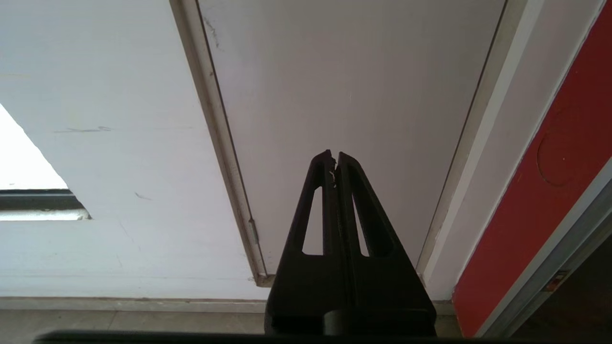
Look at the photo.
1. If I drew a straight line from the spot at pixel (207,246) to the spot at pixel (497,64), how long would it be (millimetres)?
1197 mm.
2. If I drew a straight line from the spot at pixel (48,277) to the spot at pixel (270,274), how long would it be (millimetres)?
1179 mm.
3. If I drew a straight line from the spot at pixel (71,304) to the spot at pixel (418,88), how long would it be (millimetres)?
2093 mm.
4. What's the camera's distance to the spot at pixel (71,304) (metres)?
1.729 m.
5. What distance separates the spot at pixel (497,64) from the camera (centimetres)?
80.1 cm.
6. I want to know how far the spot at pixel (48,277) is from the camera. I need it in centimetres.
159.2 cm.
